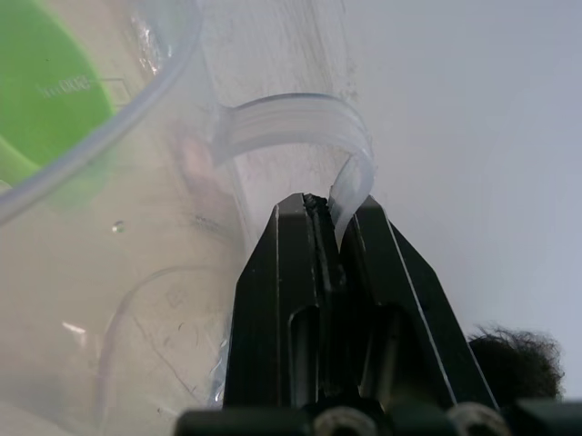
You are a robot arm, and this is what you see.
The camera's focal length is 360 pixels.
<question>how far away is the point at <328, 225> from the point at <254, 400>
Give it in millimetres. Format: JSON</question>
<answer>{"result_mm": 38}</answer>
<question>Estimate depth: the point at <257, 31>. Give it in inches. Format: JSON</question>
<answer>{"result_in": 20.7}</answer>
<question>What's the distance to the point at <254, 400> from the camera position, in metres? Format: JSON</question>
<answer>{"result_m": 0.070}</answer>
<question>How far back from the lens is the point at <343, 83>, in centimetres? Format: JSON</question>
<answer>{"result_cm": 56.6}</answer>
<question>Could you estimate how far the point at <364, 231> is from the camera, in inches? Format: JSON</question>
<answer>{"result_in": 2.7}</answer>
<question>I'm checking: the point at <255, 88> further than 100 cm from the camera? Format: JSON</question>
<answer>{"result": false}</answer>
